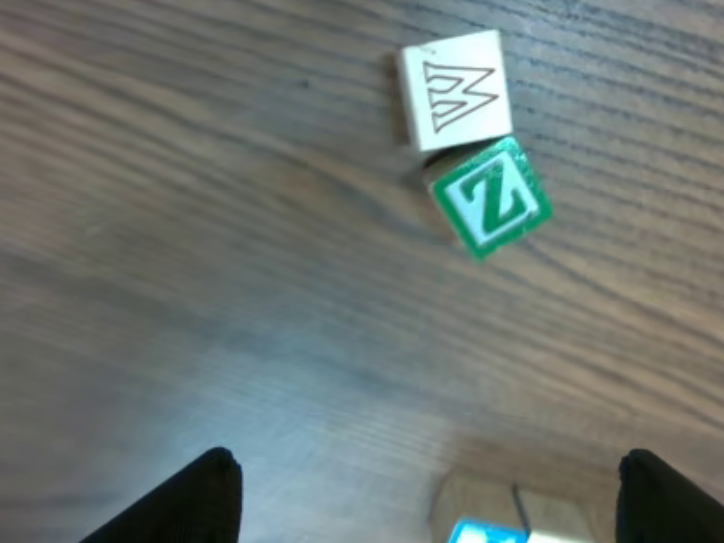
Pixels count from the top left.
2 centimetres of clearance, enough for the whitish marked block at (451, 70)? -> no
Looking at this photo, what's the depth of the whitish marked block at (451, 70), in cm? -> Close to 16.4 centimetres.
